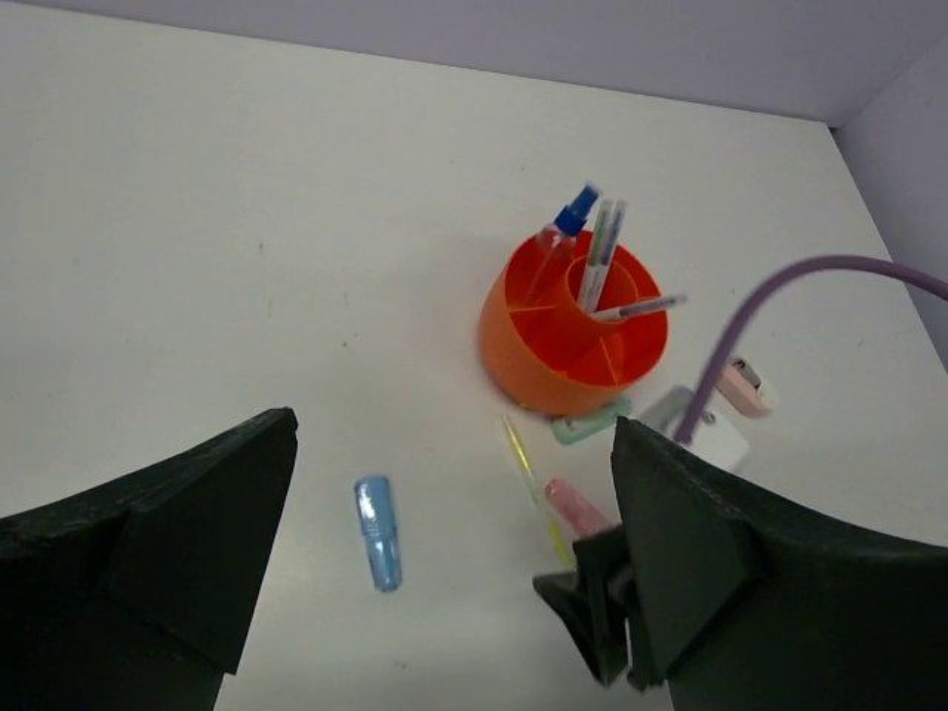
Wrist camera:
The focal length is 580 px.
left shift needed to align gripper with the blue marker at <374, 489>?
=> yes
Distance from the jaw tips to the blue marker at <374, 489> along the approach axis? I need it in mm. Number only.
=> 124
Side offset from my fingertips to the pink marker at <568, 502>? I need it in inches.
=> 3.3 to the right
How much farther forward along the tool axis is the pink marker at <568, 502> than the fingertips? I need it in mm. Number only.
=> 139
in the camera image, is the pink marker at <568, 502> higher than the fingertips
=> no
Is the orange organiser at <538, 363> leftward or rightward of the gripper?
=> right
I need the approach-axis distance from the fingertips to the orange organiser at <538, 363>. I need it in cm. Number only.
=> 19.6
